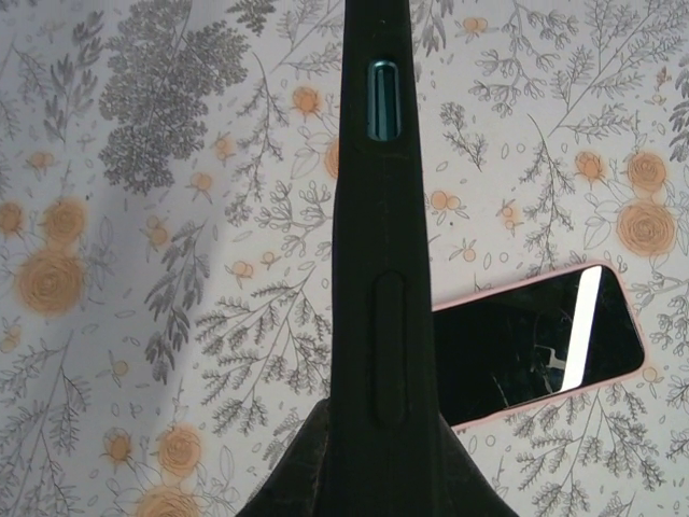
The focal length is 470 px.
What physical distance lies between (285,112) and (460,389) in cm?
22.1

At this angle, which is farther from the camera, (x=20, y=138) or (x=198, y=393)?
(x=20, y=138)

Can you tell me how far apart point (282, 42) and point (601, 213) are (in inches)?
10.11

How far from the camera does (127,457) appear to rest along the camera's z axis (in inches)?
11.63

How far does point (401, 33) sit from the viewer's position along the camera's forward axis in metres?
0.079

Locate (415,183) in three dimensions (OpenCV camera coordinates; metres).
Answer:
(0.010, -0.010, 0.064)

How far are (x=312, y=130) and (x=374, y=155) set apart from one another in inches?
10.77

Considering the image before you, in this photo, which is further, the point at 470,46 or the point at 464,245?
the point at 470,46

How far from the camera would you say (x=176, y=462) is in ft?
0.961

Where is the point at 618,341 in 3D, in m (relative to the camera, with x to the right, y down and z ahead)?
(0.170, 0.052, 0.279)

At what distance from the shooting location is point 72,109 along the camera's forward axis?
343 millimetres

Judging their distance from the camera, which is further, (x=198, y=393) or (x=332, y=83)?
(x=332, y=83)

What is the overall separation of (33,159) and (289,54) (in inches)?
7.71

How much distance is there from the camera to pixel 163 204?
1.067ft

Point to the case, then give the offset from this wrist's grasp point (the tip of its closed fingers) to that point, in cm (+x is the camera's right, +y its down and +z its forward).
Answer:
(379,215), offset (-0.2, -4.0, -3.3)

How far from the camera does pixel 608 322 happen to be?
28.2 centimetres

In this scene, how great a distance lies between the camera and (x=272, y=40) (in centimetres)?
34.4

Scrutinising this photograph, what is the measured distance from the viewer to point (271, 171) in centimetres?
32.5
